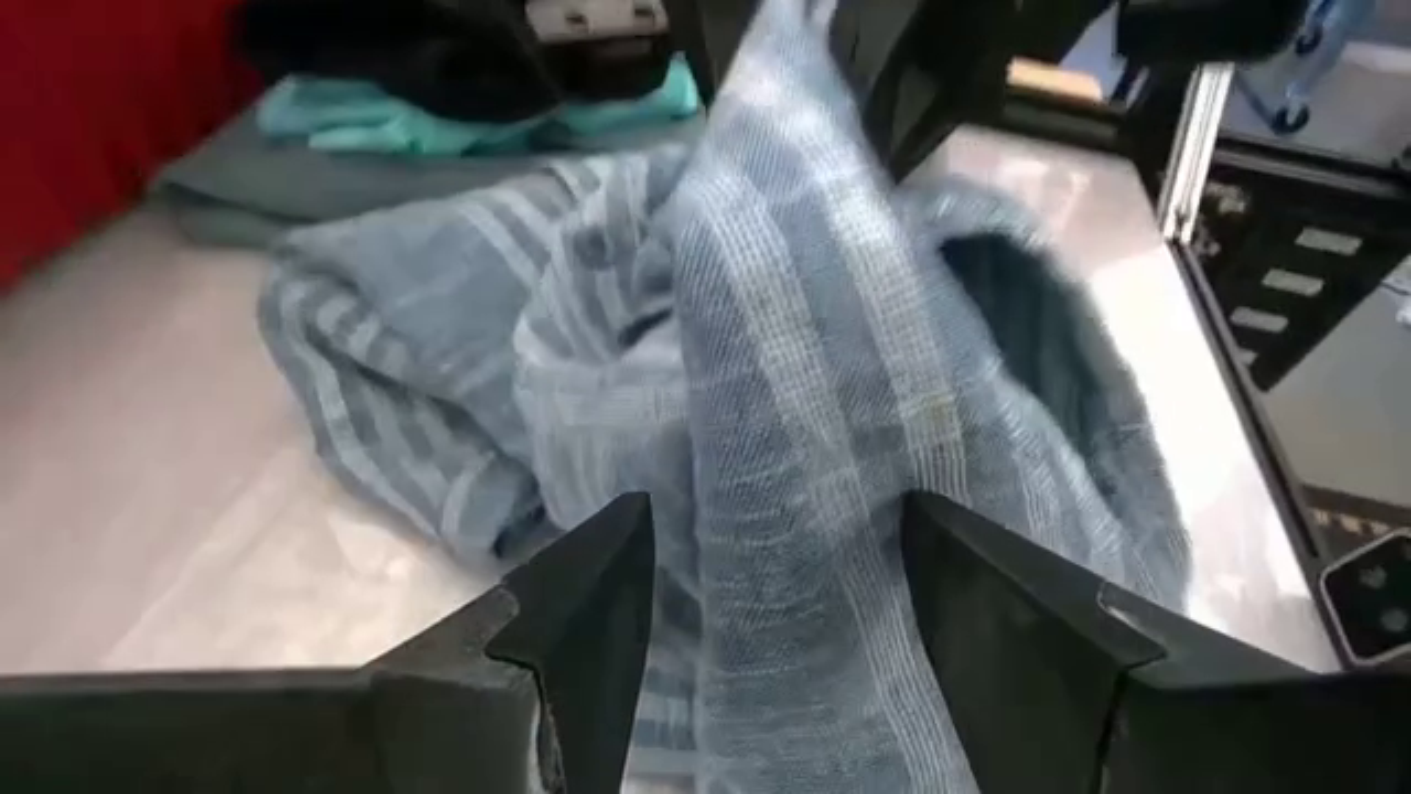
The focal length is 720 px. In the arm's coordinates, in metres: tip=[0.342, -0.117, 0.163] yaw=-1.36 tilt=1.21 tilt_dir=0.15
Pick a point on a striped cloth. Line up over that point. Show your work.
Striped cloth: pixel (816, 442)
Where the gripper would land: (777, 530)
Error right in the picture ~ 0.005 m
Error up in the picture ~ 0.009 m
Picture right, in the arm's axes = (cos(yaw), sin(yaw)) = (cos(-1.36), sin(-1.36)) = (0.209, -0.978)
Picture up, in the arm's axes = (-sin(yaw), cos(yaw)) = (0.978, 0.209)
Move = error right * picture right + error up * picture up = 0.005 * (0.209, -0.978) + 0.009 * (0.978, 0.209) = (0.010, -0.003) m
New position = tip + move = (0.342, -0.117) + (0.010, -0.003) = (0.352, -0.120) m
Distance to move = sqrt(0.010**2 + (-0.003)**2) = 0.010 m
Already lined up (within 0.02 m)? 0.010 < 0.02, so yes
